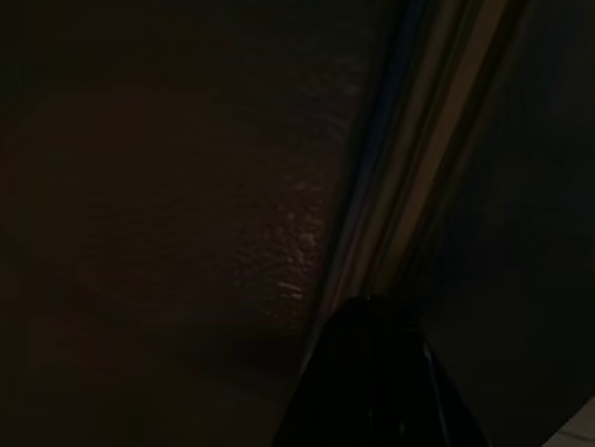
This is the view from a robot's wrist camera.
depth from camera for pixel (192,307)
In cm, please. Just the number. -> 12
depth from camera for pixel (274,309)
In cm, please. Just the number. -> 12
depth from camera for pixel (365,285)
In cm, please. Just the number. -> 10
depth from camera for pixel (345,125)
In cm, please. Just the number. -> 9
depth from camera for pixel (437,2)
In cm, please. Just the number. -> 8
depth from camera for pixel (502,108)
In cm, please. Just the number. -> 8
